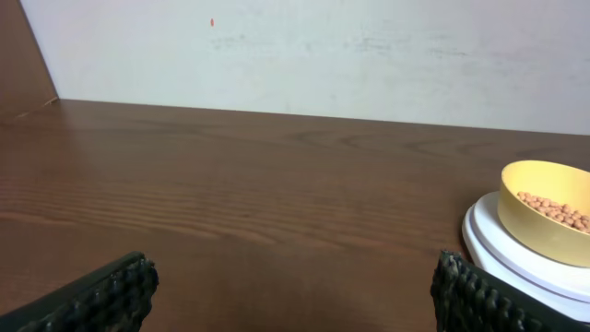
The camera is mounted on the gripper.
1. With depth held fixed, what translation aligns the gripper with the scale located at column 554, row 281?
Right: 22.0 centimetres and down: 12.8 centimetres
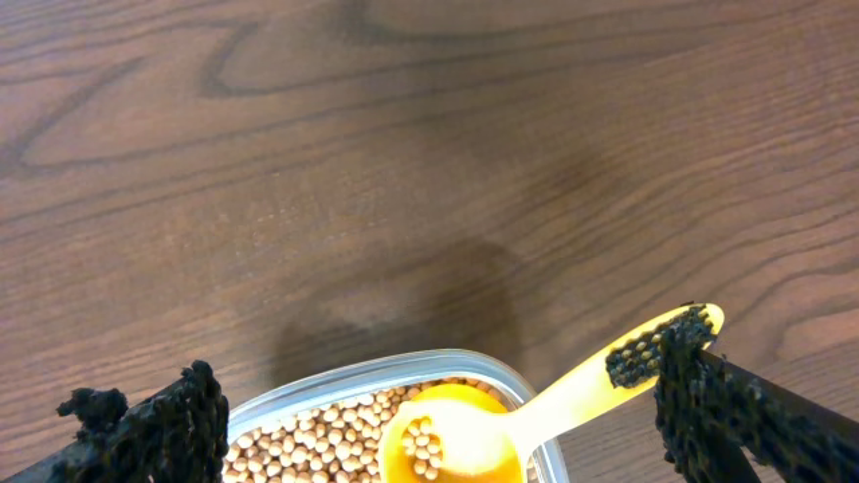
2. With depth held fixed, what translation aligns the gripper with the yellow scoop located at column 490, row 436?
Right: 2.7 centimetres and down: 7.7 centimetres
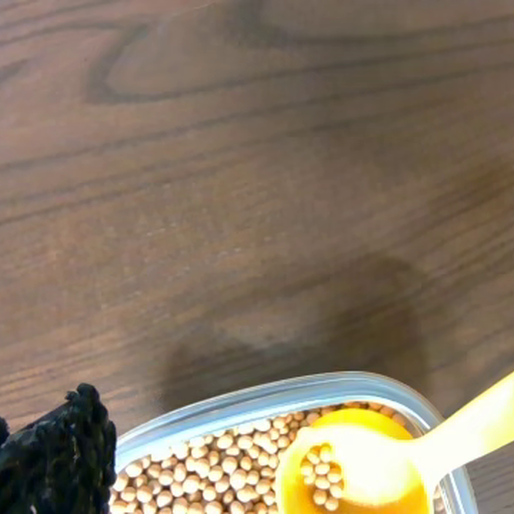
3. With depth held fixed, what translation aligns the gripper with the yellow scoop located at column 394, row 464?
Right: 2.7 centimetres and down: 7.7 centimetres
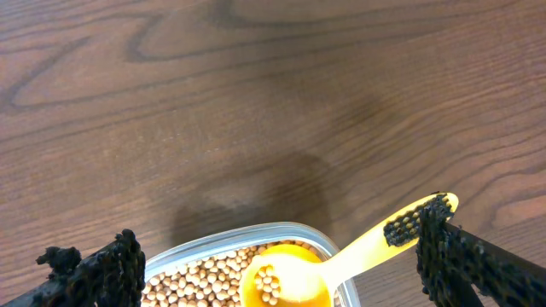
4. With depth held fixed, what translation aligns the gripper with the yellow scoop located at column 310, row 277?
Right: 2.5 centimetres and down: 7.7 centimetres
